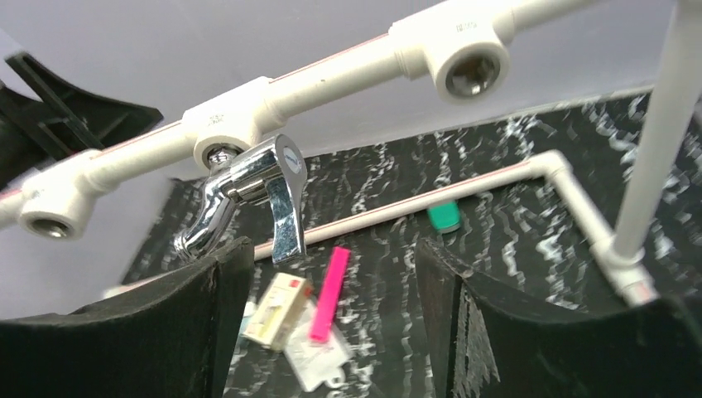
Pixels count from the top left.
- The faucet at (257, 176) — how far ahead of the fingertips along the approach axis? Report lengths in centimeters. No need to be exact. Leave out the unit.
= 4
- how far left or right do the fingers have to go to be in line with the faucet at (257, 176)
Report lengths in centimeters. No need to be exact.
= 4 left
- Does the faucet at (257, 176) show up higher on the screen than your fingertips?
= yes
